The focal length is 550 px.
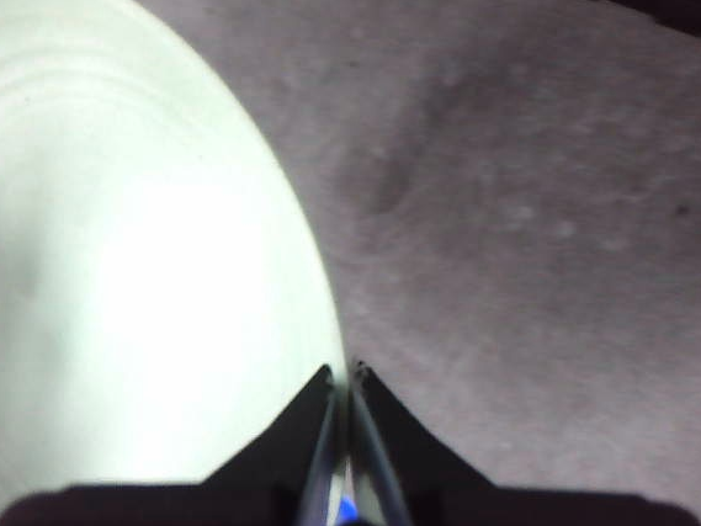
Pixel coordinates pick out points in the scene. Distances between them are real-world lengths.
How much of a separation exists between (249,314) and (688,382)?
8.88 inches

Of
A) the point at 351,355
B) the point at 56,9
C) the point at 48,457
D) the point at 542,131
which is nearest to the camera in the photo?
the point at 56,9

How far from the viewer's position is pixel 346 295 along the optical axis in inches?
14.63

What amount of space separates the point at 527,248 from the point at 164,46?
226 mm

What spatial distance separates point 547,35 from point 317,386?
0.274 m

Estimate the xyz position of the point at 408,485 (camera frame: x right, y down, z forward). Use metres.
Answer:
(0.008, 0.032, 0.080)

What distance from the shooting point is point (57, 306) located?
19.4cm

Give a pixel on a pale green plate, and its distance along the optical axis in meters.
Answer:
(107, 286), 0.187 meters

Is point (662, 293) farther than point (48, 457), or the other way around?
point (662, 293)

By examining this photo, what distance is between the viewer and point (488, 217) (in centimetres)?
32.5

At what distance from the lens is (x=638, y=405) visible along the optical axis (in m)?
0.283

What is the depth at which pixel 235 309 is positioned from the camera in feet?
0.565

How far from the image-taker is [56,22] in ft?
0.517

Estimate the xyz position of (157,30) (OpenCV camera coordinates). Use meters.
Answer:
(-0.052, -0.062, 0.150)

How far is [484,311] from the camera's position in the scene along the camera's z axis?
0.325 metres

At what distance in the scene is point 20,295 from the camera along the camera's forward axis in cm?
19.8

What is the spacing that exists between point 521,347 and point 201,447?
7.81 inches

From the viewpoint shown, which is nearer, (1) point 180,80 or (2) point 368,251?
(1) point 180,80
